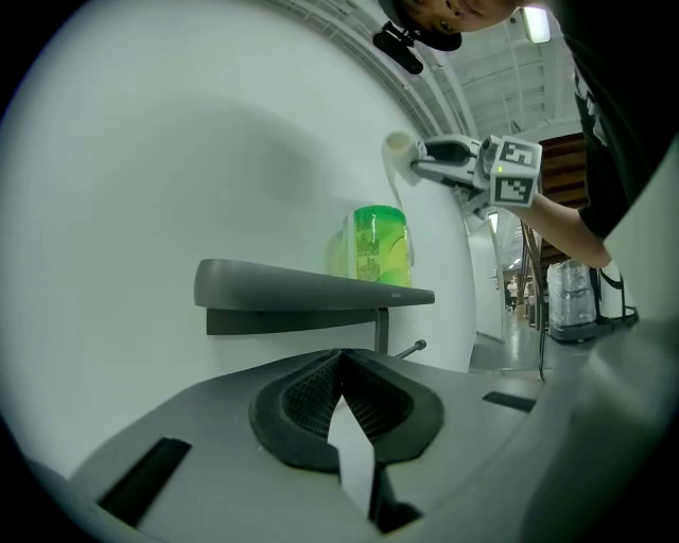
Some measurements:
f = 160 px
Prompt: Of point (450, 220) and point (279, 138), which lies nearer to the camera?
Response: Point (279, 138).

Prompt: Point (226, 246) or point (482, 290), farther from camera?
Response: Point (482, 290).

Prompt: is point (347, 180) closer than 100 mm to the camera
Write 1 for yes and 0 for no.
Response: 0

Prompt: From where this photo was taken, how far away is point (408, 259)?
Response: Around 188 mm.

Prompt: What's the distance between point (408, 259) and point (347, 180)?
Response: Around 186 mm.

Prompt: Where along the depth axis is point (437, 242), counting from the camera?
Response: Around 664 mm.

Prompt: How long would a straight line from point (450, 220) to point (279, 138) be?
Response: Around 1408 mm.

